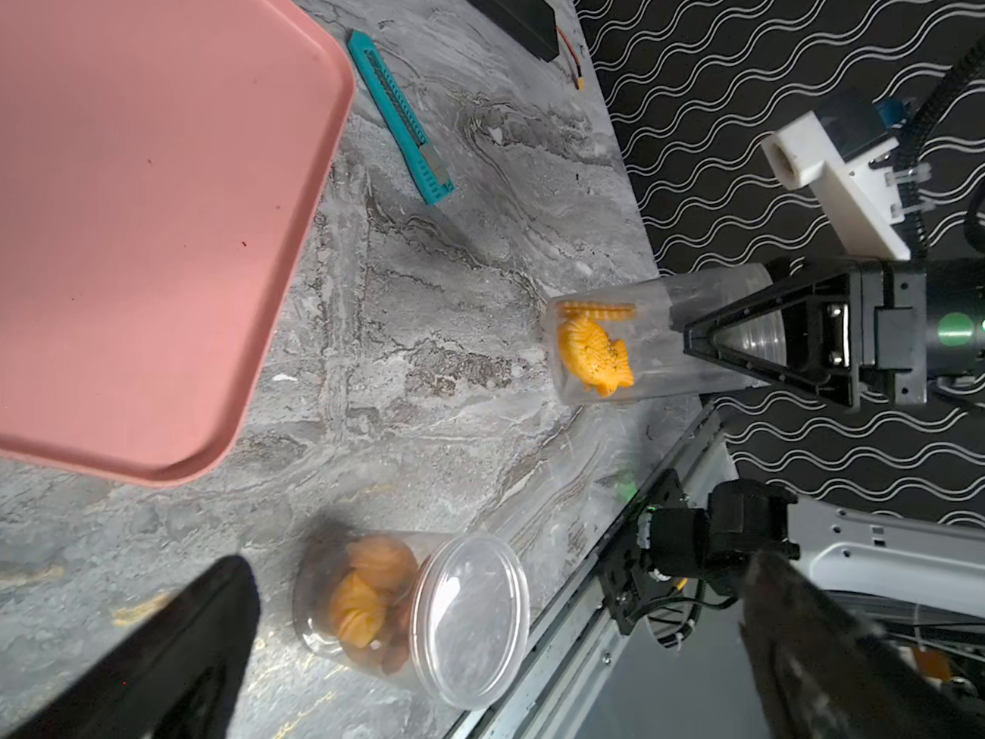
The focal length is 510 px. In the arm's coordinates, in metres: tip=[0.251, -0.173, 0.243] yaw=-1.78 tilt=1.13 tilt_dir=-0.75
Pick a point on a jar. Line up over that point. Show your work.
Jar: pixel (411, 607)
Going straight down, the gripper lands at: (145, 564)
Gap right in the picture ≈ 0.093 m
Gap up in the picture ≈ -0.018 m
Picture right, in the arm's axes = (cos(yaw), sin(yaw)) = (cos(-1.78), sin(-1.78)) = (-0.208, -0.978)
Picture up, in the arm's axes = (-sin(yaw), cos(yaw)) = (0.978, -0.208)
Move = gap right * picture right + gap up * picture up = 0.093 * (-0.208, -0.978) + (-0.018) * (0.978, -0.208) = (-0.037, -0.087) m
New position = tip + move = (0.251, -0.173) + (-0.037, -0.087) = (0.214, -0.260) m
Length of the move = sqrt((-0.037)^2 + (-0.087)^2) = 0.095 m
Lined up before moving (within 0.02 m)? 0.095 >= 0.02, so no
